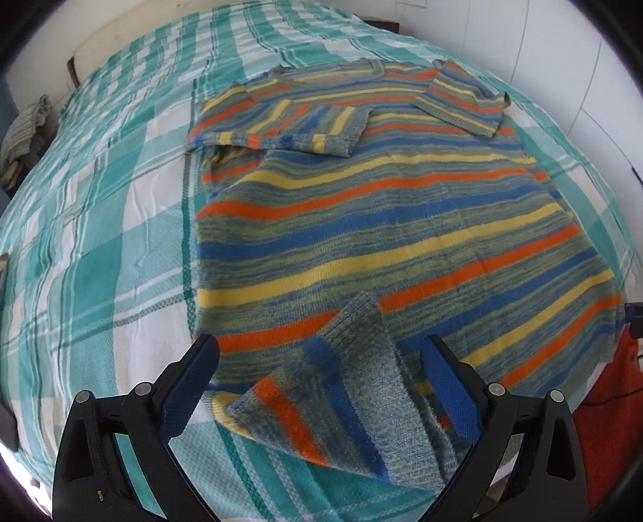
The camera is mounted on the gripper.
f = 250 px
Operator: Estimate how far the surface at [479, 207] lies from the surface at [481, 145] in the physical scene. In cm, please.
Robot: About 10.7 cm, straight-line.
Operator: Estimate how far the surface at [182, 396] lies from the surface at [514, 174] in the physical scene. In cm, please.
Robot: About 30.4 cm, straight-line.
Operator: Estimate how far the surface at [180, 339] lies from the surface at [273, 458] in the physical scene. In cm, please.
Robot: About 8.7 cm, straight-line.
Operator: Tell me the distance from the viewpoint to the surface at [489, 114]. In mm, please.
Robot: Looks like 225 mm.
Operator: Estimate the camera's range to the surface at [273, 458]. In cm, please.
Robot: Its depth is about 9.9 cm.
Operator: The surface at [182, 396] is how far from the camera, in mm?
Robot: The camera is 71 mm from the surface at [182, 396].
